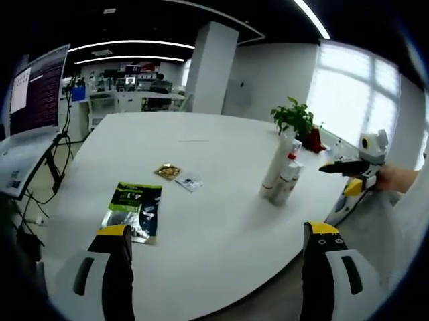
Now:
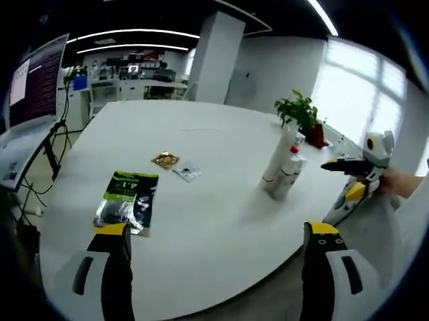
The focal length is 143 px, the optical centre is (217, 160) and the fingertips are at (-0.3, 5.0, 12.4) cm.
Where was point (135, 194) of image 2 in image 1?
[140, 204]
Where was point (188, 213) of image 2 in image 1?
[192, 222]
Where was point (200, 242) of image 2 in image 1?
[205, 249]
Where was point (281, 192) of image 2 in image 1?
[281, 198]
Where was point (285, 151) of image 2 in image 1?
[283, 158]
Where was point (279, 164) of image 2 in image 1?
[278, 171]
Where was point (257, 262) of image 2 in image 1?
[259, 266]
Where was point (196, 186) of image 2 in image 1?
[198, 195]
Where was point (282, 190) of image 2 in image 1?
[282, 196]
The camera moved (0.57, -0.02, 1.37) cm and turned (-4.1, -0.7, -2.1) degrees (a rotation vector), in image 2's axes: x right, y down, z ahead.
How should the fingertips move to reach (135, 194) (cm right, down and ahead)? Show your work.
In image 1: (140, 204)
Lens distortion: too large to triangulate
Depth by eye ~ 25.7 cm
Right of the camera ~ -17.1 cm
Down from the camera ~ 7.2 cm
Offset = (right, down, depth) - fingertips = (-17.1, 7.2, 25.7) - (-0.3, 5.0, 12.4) = (-16.8, 2.2, 13.3) cm
Would the fingertips close on that exact spot? no
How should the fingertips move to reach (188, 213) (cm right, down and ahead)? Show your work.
In image 1: (192, 222)
Lens distortion: small
With the camera's turn undone = (192, 222) rotated by (4.1, 0.7, 2.1) degrees = (192, 209)
Shift in x = 192 - 188 = 4 px, too small to triangulate
Depth by eye ~ 25.9 cm
Right of the camera ~ -5.6 cm
Down from the camera ~ 10.4 cm
Offset = (right, down, depth) - fingertips = (-5.6, 10.4, 25.9) - (-0.3, 5.0, 12.4) = (-5.3, 5.4, 13.5) cm
Would the fingertips close on that exact spot? no
